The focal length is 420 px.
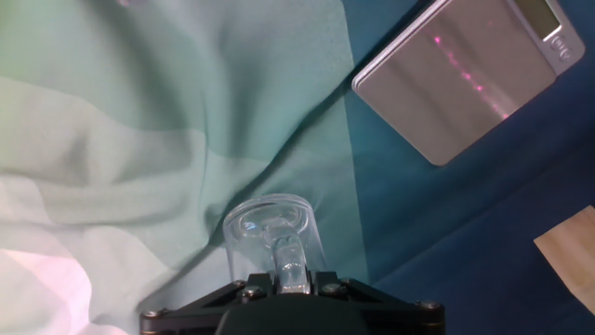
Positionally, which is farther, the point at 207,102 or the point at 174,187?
the point at 174,187

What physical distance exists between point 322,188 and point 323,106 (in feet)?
0.248

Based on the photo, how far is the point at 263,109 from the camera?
28.7 cm

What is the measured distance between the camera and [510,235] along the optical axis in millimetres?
397

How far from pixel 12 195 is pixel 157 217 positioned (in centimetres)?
10.7

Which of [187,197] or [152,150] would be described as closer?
[152,150]

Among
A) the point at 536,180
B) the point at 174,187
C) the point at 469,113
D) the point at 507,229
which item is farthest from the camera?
the point at 507,229

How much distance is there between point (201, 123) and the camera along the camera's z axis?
0.300 meters

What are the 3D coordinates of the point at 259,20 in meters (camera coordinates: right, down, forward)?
(-0.025, -0.089, 0.261)

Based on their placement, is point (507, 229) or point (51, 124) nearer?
point (51, 124)

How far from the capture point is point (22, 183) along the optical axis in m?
0.315

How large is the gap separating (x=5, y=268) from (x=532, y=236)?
0.477 m

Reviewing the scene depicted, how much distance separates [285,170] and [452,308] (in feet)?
0.849

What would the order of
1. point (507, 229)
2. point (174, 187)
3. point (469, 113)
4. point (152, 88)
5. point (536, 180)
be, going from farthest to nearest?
1. point (507, 229)
2. point (536, 180)
3. point (174, 187)
4. point (469, 113)
5. point (152, 88)

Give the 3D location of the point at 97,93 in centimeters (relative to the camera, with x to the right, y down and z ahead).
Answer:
(-13.5, -4.7, 28.0)

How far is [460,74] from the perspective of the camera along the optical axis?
11.25 inches

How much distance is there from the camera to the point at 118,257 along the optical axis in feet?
1.159

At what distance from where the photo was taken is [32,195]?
0.321 meters

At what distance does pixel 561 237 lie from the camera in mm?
387

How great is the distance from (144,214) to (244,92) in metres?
0.135

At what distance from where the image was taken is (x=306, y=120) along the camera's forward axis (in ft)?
1.002

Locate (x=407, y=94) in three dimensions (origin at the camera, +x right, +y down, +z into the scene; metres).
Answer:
(0.074, -0.048, 0.291)
